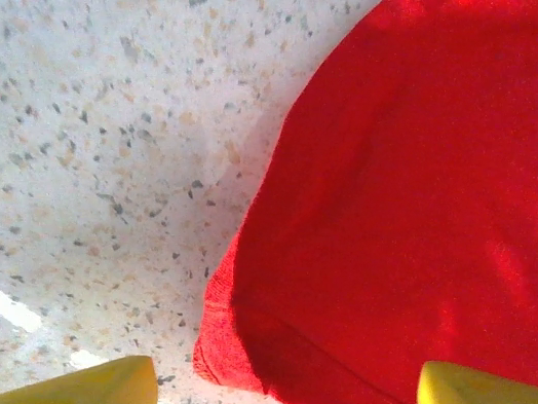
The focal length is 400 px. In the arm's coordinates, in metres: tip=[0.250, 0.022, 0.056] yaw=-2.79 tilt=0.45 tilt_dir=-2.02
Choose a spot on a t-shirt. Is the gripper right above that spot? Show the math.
T-shirt: pixel (446, 193)
Going straight down, the gripper lands at: (244, 315)
Gap right in the picture ≈ 0.078 m
Gap up in the picture ≈ 0.039 m
Picture right, in the arm's axes = (cos(yaw), sin(yaw)) = (cos(-2.79), sin(-2.79)) = (-0.939, -0.344)
Picture up, in the arm's axes = (-sin(yaw), cos(yaw)) = (0.344, -0.939)
Move = gap right × picture right + gap up × picture up = 0.078 × (-0.939, -0.344) + 0.039 × (0.344, -0.939) = (-0.060, -0.063) m
New position = tip + move = (0.250, 0.022) + (-0.060, -0.063) = (0.190, -0.041) m
Length of the move = √((-0.060)² + (-0.063)²) = 0.087 m
Lined up (within 0.02 m)? 0.087 ≥ 0.02, so no
